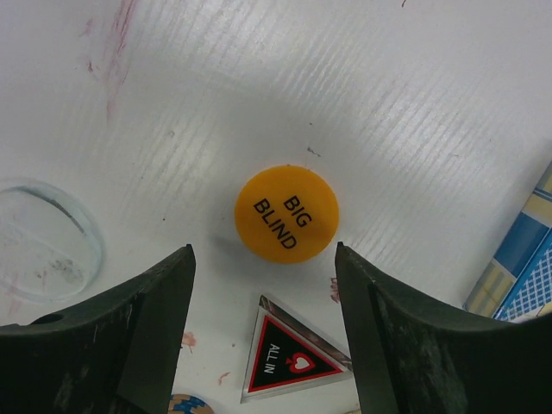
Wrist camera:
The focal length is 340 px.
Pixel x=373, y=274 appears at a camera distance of 0.105 meters.
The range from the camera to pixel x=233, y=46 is 0.136 meters.
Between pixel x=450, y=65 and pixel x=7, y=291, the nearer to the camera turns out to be pixel x=450, y=65.
